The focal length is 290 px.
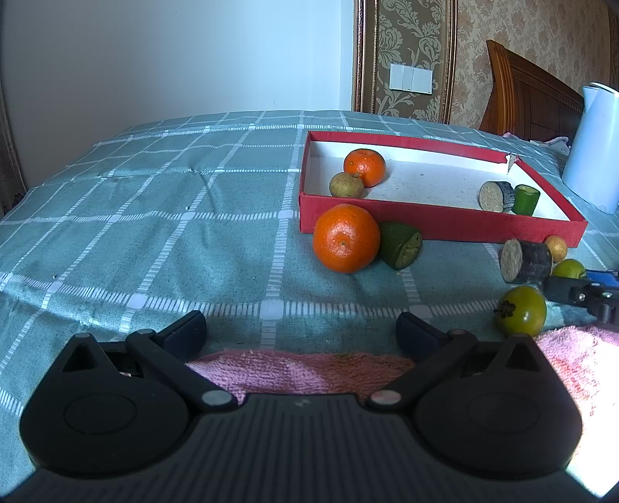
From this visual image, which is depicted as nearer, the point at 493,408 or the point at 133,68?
the point at 493,408

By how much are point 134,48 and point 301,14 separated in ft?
1.734

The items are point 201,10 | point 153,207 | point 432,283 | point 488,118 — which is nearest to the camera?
point 432,283

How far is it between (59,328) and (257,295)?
0.469 feet

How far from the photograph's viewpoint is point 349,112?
0.612 meters

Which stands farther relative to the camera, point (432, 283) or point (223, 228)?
point (223, 228)

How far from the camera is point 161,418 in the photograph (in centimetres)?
4.8

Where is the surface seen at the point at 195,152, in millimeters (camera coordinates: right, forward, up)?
(-157, 394, 137)

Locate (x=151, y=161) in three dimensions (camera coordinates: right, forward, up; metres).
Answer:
(-0.222, 0.376, 0.124)

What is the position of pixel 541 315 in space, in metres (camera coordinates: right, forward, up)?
(0.137, 0.118, -0.041)

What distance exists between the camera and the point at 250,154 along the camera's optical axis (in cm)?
37.9

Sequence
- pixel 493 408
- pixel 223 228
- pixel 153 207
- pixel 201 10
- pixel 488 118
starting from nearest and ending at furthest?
pixel 493 408 → pixel 223 228 → pixel 153 207 → pixel 201 10 → pixel 488 118

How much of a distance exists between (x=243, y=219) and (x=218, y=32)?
30.35 inches

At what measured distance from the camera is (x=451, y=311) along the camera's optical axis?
160 mm

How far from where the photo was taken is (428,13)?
656 millimetres

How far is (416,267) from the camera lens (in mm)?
195

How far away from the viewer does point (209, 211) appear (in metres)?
0.253

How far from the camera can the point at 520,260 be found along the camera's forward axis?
159mm

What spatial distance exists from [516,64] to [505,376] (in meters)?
1.394

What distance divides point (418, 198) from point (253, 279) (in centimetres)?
18.8

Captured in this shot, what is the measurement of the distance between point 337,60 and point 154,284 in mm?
897

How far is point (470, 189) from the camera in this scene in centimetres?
30.2

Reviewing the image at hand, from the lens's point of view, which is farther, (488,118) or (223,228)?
(488,118)
